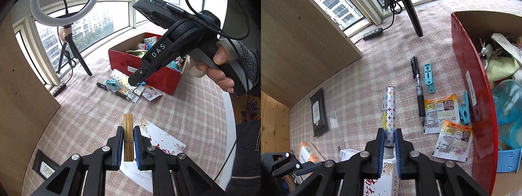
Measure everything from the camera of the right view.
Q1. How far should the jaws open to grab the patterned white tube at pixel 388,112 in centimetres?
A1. about 1.4 centimetres

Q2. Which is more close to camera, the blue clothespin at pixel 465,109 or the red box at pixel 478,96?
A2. the red box

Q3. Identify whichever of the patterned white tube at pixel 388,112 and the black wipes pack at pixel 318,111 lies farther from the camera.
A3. the black wipes pack

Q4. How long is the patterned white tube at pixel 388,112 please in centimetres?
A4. about 6.6 centimetres

